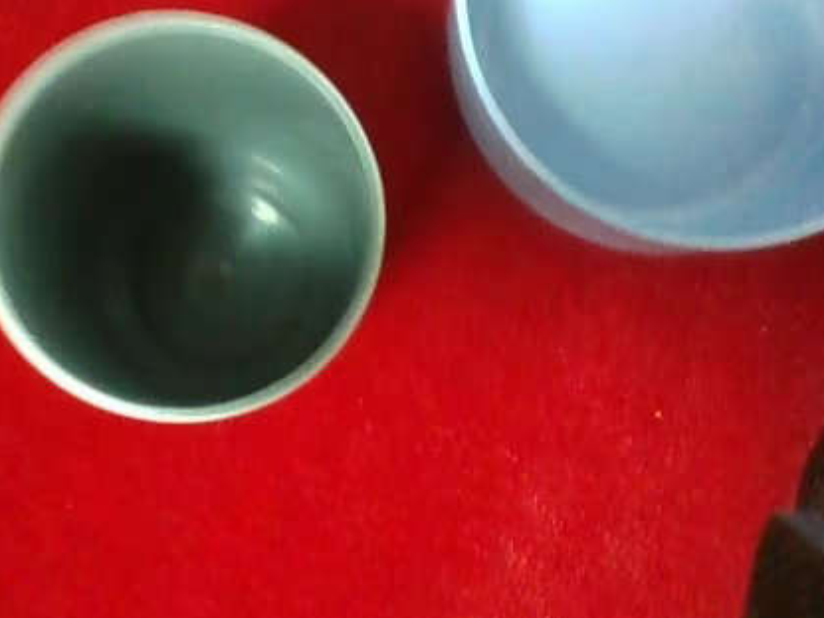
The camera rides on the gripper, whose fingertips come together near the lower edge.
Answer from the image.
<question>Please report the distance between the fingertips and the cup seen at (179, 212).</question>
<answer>18 centimeters</answer>
